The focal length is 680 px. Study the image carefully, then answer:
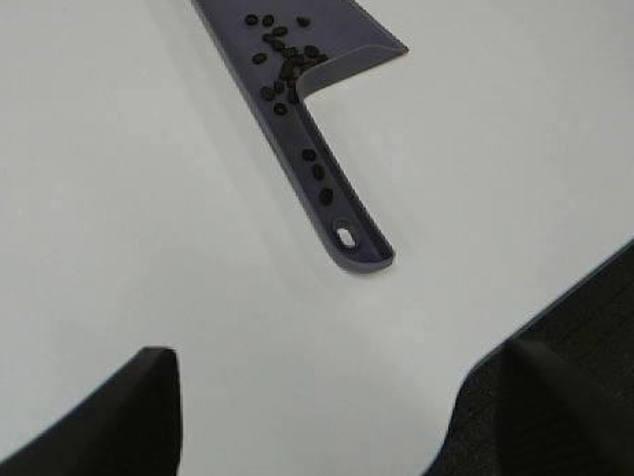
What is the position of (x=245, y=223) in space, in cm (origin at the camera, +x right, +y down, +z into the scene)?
(-4.1, -0.8, 39.1)

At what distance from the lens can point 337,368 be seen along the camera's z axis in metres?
0.34

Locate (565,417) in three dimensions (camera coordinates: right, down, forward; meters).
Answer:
(0.033, 0.024, 0.091)

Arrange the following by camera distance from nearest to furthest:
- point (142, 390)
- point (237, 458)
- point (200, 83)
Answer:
point (142, 390) < point (237, 458) < point (200, 83)

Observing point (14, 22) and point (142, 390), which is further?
point (14, 22)

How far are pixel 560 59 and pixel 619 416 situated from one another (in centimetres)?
38.1

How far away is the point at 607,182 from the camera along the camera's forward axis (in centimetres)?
37.9

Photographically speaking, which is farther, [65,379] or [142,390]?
[65,379]

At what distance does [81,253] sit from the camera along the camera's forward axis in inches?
15.66

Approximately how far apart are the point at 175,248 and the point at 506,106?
0.22 meters

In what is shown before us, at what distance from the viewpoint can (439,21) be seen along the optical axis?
1.494 ft

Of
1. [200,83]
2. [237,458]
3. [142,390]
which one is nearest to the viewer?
[142,390]

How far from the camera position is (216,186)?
407mm

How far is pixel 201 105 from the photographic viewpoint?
0.44 meters

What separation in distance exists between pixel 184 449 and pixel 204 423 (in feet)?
0.05

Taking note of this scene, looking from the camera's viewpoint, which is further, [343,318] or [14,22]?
[14,22]

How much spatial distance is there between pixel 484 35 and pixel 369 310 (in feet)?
0.70

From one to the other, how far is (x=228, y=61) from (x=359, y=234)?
15.2 centimetres

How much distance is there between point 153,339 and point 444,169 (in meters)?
0.19

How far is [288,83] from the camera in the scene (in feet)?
1.43

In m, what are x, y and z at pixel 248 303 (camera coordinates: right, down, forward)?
(-0.037, 0.035, 0.365)

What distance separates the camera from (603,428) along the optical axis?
88 millimetres

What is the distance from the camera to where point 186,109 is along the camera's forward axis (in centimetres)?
44.0
